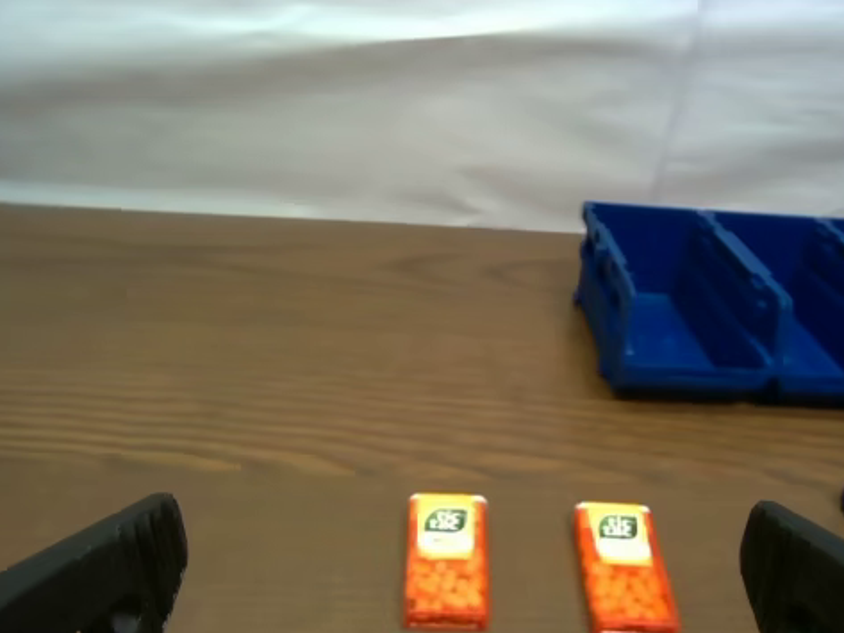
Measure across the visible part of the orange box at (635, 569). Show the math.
Real span: about 3.8 cm
Edges: (585, 578), (664, 565)
Span in pixels = sqrt((664 - 585)^2 + (578 - 565)^2) = 80 px
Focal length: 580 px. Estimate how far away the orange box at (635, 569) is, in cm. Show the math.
Depth = focal length * real span / span in pixels = 580 * 3.8 / 80 = 27.6 cm
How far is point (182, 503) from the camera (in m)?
0.297
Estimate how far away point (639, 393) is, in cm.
38.9
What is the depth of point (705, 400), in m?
0.389
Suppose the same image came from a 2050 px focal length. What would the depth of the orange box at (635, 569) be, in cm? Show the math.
Depth = focal length * real span / span in pixels = 2050 * 3.8 / 80 = 97.4 cm
